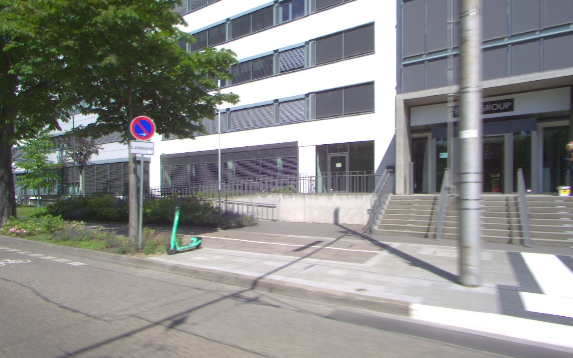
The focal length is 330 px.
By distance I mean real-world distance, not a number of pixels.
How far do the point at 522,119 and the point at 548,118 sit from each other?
0.83 meters

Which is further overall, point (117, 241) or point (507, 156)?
point (507, 156)

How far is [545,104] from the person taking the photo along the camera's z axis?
42.6ft

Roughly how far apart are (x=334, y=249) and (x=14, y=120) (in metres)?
13.0

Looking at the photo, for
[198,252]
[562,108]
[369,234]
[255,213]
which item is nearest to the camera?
[198,252]

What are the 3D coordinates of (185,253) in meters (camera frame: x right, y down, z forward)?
(-2.53, 1.80, 8.02)

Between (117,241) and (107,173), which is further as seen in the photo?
(107,173)

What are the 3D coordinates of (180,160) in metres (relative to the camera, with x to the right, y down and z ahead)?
(-8.35, -1.42, 25.49)

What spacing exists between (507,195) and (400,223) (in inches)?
171

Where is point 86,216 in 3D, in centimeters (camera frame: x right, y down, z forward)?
(-1145, 206, 1827)

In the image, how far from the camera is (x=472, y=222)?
10.3 m

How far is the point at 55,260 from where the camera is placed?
7.54 meters

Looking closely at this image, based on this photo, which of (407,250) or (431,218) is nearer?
(431,218)

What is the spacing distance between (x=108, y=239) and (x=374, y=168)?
43.3 ft

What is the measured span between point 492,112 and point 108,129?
14555mm

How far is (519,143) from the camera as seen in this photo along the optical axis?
13283 millimetres

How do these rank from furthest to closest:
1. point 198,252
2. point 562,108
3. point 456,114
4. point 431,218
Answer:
point 456,114
point 562,108
point 198,252
point 431,218

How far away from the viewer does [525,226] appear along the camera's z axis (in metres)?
9.39

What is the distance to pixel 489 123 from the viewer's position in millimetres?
14469

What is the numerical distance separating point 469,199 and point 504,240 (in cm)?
251

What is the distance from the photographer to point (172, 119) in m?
9.91

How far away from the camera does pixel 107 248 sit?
827cm

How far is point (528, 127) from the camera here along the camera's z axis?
1463 centimetres
